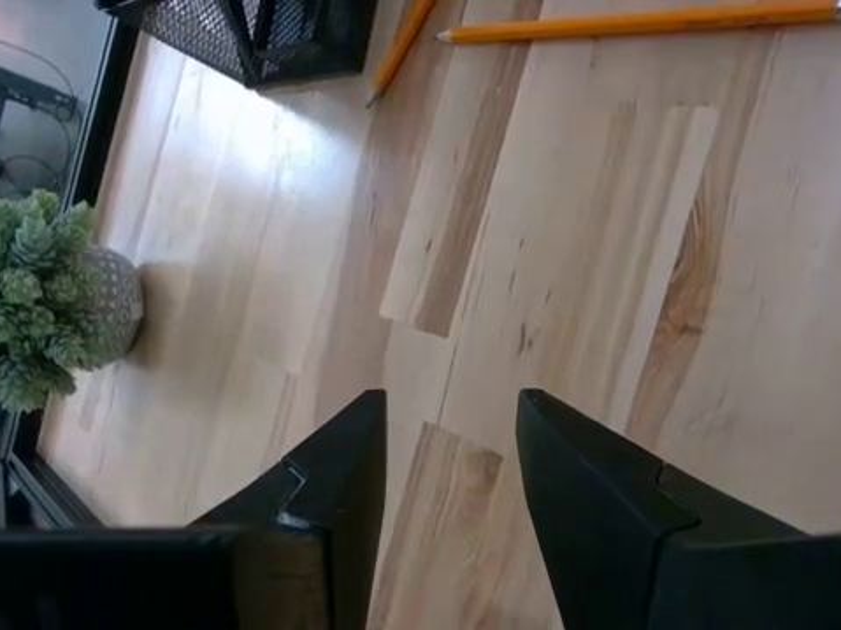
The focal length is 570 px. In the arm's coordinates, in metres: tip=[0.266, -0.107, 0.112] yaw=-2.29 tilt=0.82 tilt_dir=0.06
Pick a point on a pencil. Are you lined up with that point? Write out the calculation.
Pencil: pixel (413, 32)
Where the gripper would land if lowered vertically: (643, 427)
Offset right in the picture ≈ -0.096 m
Offset up in the picture ≈ 0.203 m
Picture right, in the arm's axes = (cos(yaw), sin(yaw)) = (cos(-2.29), sin(-2.29)) = (-0.659, -0.752)
Picture up, in the arm's axes = (-sin(yaw), cos(yaw)) = (0.752, -0.659)
Move = offset right * picture right + offset up * picture up = -0.096 * (-0.659, -0.752) + 0.203 * (0.752, -0.659) = (0.216, -0.062) m
Goal = tip + move = (0.266, -0.107) + (0.216, -0.062) = (0.482, -0.169) m
Length of the move = sqrt(0.216^2 + (-0.062)^2) = 0.225 m
Lined up (within 0.02 m)? 0.225 >= 0.02, so no
